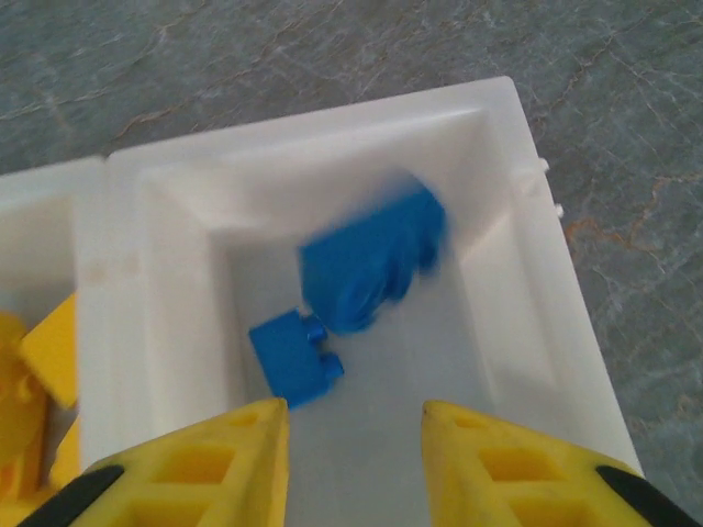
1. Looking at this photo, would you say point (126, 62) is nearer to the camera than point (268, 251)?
no
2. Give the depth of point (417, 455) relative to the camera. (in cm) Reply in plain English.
Around 17.2 centimetres.
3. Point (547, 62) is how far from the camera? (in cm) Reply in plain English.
Its depth is about 21.5 centimetres.
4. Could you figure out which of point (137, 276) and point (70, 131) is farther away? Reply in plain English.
Point (70, 131) is farther.
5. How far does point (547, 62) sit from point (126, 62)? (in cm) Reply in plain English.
About 21.9 centimetres, straight-line.
